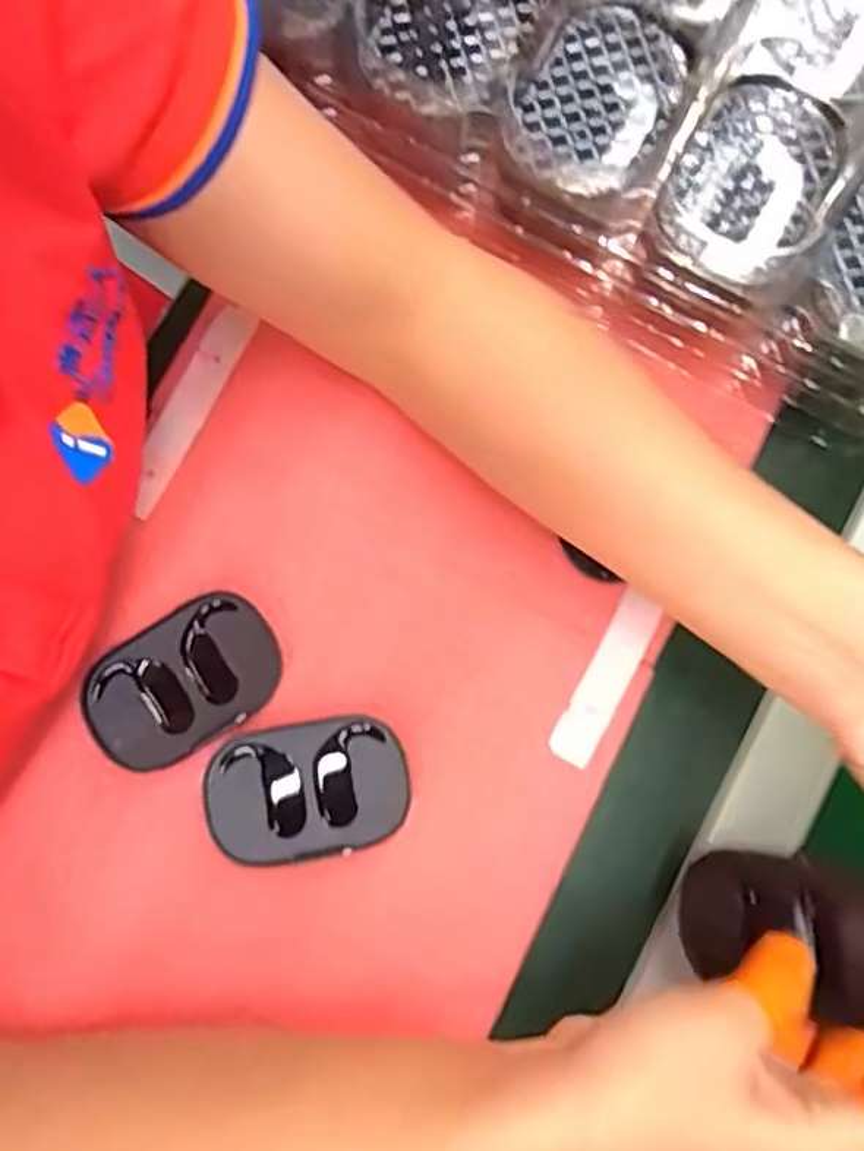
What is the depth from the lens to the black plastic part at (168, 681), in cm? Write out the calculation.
Edge pixels: (93, 738), (271, 628)
Physical size parallel to the image plane ≈ 9.5 cm
Size in pixels = √((271 − 93)² + (738 − 628)²) = 209 px
Focal length ≈ 840 px
Distance = focal length × physical size / size in pixels = 840 × 9.5 / 209 = 38.2 cm
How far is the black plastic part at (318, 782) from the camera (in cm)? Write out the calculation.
Edge pixels: (205, 814), (409, 771)
Physical size parallel to the image plane ≈ 9.3 cm
Size in pixels = √((409 − 205)² + (814 − 771)²) = 208 px
Distance = focal length × physical size / size in pixels = 840 × 9.3 / 208 = 37.6 cm
